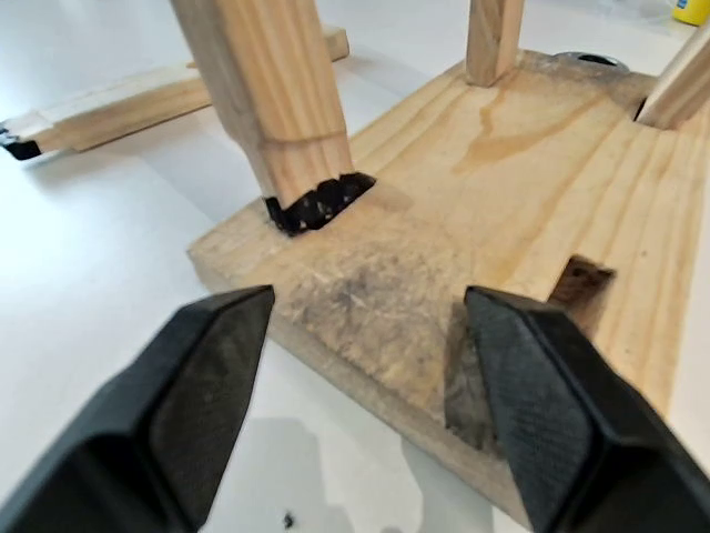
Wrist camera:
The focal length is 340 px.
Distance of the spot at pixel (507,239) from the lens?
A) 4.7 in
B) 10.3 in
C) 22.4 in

A) 4.7 in

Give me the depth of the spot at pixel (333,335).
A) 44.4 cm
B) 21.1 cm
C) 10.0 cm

C) 10.0 cm

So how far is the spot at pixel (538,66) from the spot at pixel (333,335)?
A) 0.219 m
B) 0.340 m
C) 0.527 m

A) 0.219 m

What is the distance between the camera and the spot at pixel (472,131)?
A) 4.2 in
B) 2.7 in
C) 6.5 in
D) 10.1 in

C) 6.5 in

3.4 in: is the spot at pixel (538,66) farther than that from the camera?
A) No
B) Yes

B) Yes

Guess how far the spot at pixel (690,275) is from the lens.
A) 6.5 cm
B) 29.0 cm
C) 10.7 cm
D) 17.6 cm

C) 10.7 cm

